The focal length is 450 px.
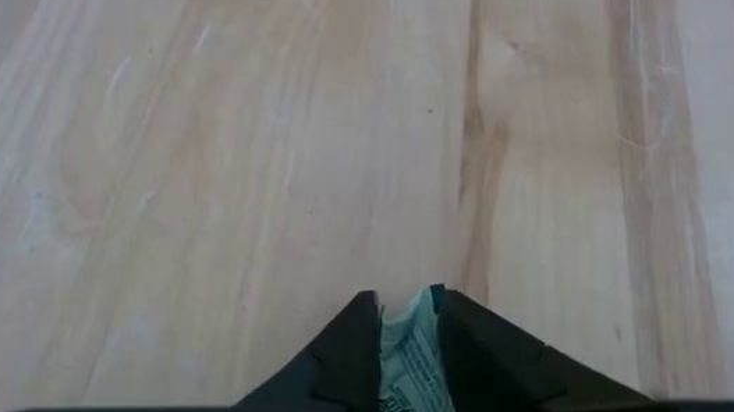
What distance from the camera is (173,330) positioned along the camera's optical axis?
10.7cm

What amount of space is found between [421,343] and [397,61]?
0.291 feet

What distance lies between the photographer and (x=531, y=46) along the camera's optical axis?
0.496ft

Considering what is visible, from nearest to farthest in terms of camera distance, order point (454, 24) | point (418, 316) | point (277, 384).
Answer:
point (277, 384) → point (418, 316) → point (454, 24)

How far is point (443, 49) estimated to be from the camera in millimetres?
148

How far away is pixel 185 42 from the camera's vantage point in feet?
0.468

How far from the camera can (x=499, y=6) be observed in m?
0.158

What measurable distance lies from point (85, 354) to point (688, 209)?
165mm

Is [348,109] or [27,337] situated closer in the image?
[27,337]

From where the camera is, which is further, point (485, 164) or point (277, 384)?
point (485, 164)

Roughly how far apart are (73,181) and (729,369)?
0.177 metres

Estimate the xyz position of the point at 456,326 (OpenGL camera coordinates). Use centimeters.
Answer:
(1.7, -2.4, -8.8)

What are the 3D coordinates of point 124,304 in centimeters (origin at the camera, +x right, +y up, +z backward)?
(-5.9, -2.4, -10.8)

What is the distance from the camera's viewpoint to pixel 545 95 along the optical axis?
0.143 meters

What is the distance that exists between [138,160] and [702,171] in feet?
0.539

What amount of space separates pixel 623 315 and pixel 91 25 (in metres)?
0.178

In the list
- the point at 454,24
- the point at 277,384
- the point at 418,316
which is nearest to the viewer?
the point at 277,384

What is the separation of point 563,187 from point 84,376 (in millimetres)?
133

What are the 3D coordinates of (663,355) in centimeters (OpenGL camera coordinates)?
(7.5, -3.8, -11.2)

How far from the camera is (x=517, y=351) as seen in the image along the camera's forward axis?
0.072 meters

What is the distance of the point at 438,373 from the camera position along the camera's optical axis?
0.315 ft

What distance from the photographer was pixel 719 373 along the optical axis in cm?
11.1

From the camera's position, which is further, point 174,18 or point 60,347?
point 174,18
